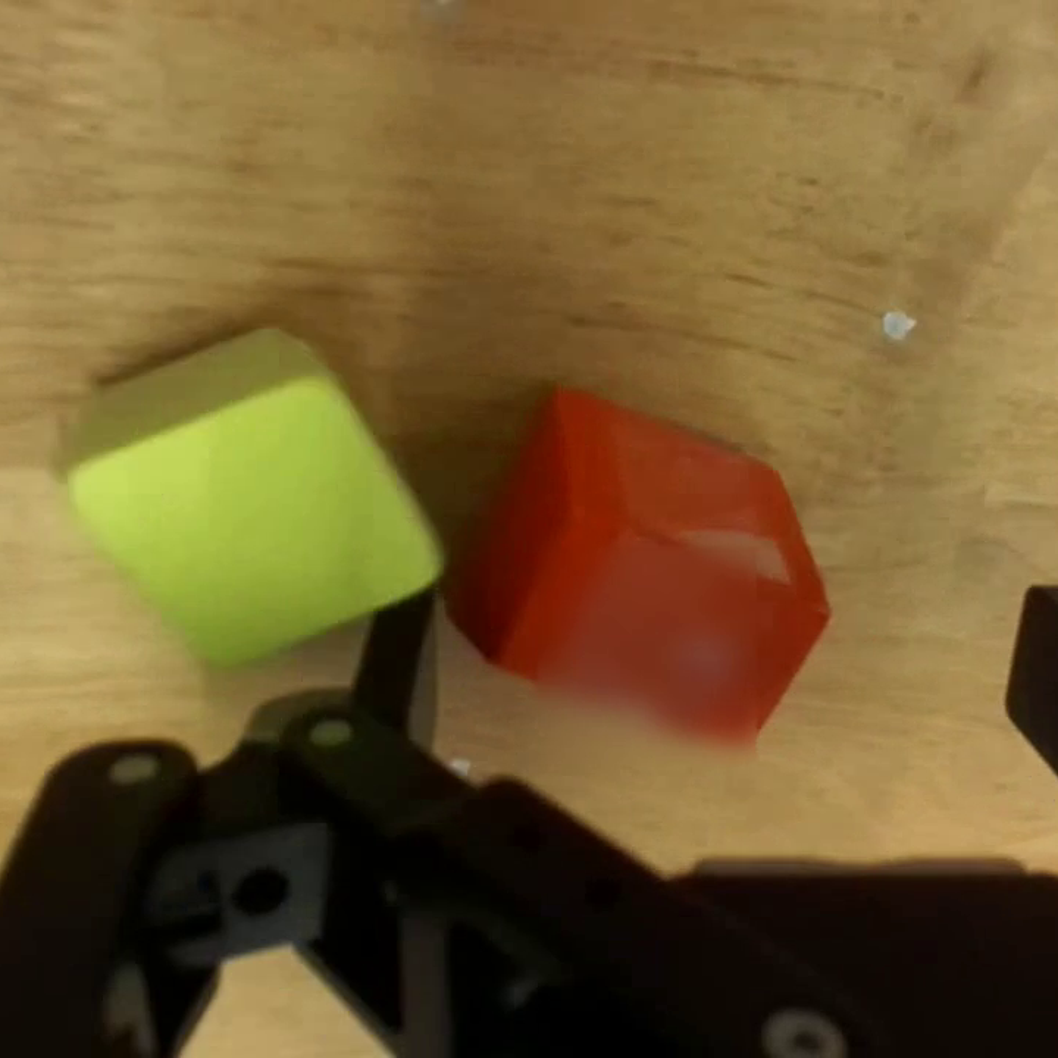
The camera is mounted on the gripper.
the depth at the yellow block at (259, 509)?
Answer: about 121 millimeters
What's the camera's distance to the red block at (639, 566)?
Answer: about 133 millimeters
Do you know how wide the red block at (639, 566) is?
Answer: about 49 millimeters
